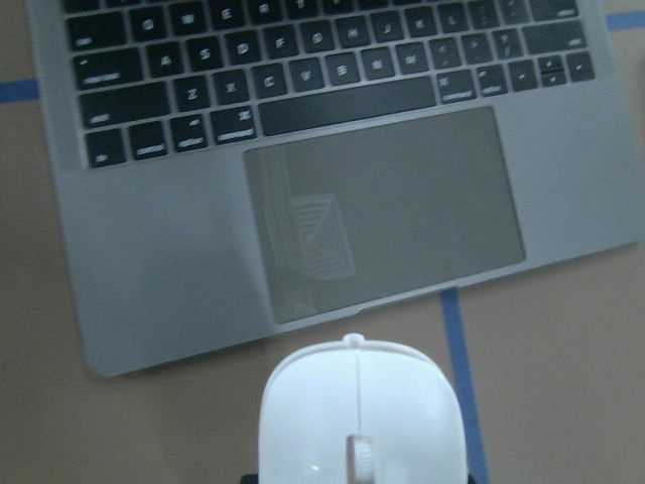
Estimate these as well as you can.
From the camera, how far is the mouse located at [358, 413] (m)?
~0.128 meters
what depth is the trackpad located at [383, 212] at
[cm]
~24.1 centimeters
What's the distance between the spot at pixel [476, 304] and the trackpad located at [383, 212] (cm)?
~7.1 centimeters
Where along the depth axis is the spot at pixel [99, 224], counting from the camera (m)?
~0.217 meters
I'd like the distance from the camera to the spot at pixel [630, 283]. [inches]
~10.6 inches
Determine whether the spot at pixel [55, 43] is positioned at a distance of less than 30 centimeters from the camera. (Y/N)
Y
